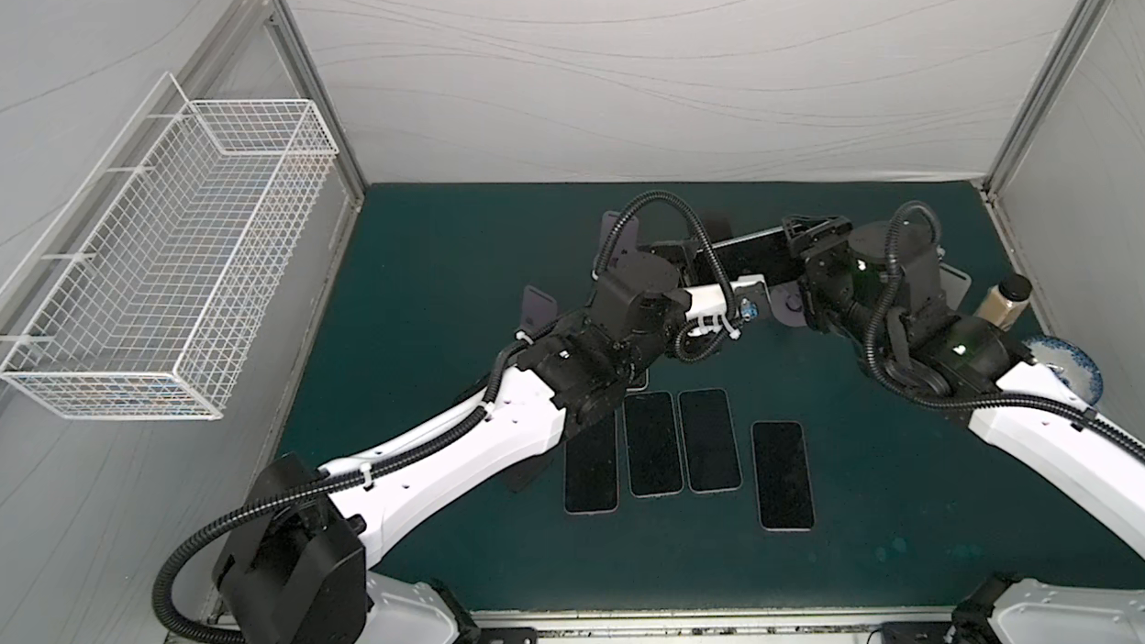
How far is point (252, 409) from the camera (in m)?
0.944
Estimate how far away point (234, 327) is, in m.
0.621
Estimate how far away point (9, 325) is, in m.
0.571
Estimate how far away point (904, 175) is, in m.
1.290
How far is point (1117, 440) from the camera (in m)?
0.477
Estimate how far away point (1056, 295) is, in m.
1.133
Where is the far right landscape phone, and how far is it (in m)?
(710, 443), 0.917 m
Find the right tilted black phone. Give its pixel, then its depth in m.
(784, 494), 0.874 m
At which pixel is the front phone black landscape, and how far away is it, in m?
(652, 435), 0.930 m
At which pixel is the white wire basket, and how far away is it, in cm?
(152, 284), 70.2 cm
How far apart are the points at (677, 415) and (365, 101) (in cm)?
73.1
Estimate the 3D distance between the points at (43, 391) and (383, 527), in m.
0.377
